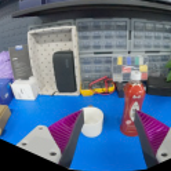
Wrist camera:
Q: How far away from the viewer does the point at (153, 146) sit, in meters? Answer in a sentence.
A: In camera coordinates, the point at (153, 146) has a depth of 0.070 m.
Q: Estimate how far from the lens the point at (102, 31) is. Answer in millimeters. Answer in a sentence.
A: The estimated depth of the point at (102, 31) from the camera is 566 mm.
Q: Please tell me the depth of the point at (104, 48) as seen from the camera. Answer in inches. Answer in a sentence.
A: The estimated depth of the point at (104, 48) from the camera is 24.2 in.
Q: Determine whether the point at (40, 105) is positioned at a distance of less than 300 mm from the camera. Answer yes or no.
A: No.
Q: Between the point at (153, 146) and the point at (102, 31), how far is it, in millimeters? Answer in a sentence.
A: A string stretched from the point at (102, 31) to the point at (153, 146) would measure 594 mm.
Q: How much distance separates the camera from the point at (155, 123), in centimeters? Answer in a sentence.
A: Looking through the camera, the point at (155, 123) is about 10.4 cm away.
